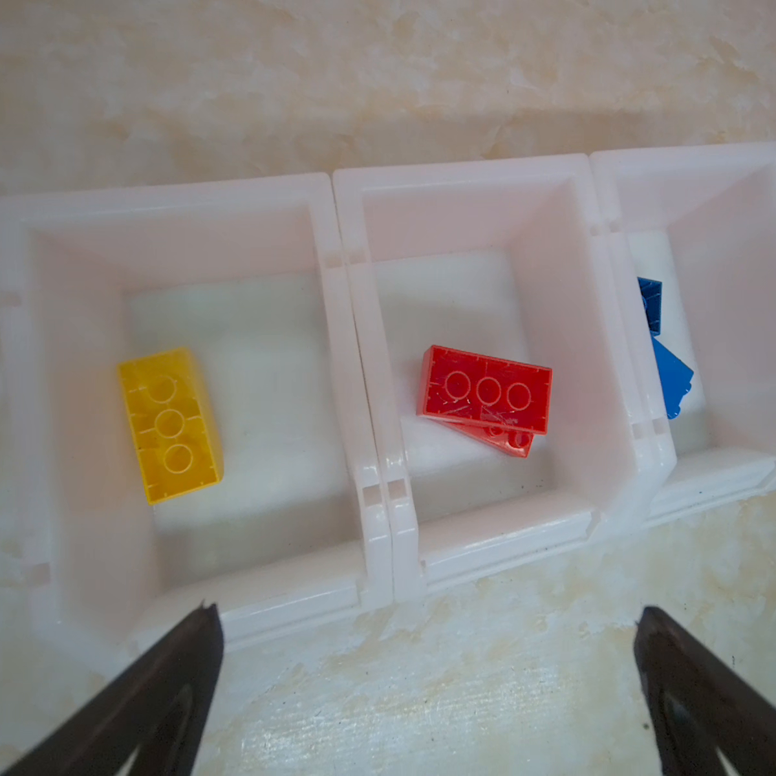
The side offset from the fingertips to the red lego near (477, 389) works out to 2.6cm to the right.
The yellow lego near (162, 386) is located 17.6cm from the end effector's fingertips.
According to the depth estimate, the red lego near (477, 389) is 21.3cm from the camera.
